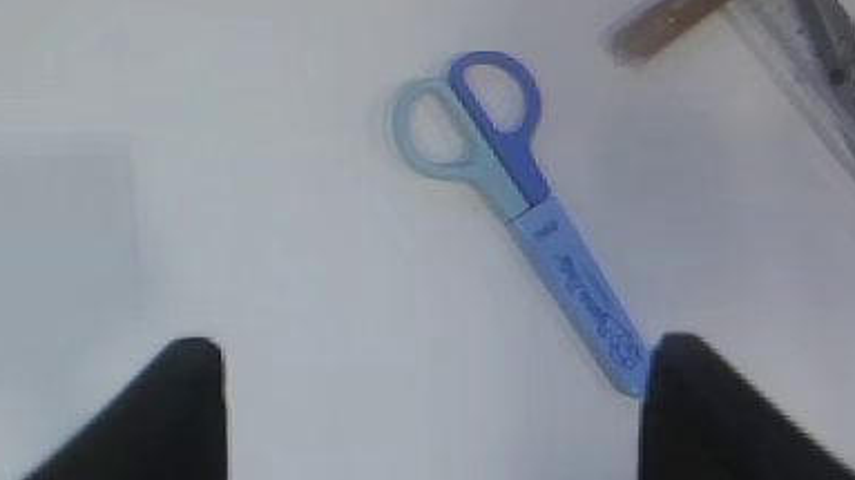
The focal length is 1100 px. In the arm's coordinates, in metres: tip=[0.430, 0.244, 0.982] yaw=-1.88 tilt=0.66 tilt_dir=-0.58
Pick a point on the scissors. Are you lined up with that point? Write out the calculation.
Scissors: at (496, 164)
Going straight down, the gripper lands at: (278, 413)
Offset right in the image ~ 0.066 m
Offset up in the image ~ 0.078 m
Image right, in the arm's axes = (cos(yaw), sin(yaw)) = (cos(-1.88), sin(-1.88)) = (-0.304, -0.953)
Image up, in the arm's axes = (-sin(yaw), cos(yaw)) = (0.953, -0.304)
Move = offset right * image right + offset up * image up = 0.066 * (-0.304, -0.953) + 0.078 * (0.953, -0.304) = (0.054, -0.087) m
Target = tip + move = (0.430, 0.244) + (0.054, -0.087) = (0.484, 0.157) m
Distance to move = sqrt(0.054**2 + (-0.087)**2) = 0.102 m
Lined up (within 0.02 m)? 0.102 >= 0.02, so no
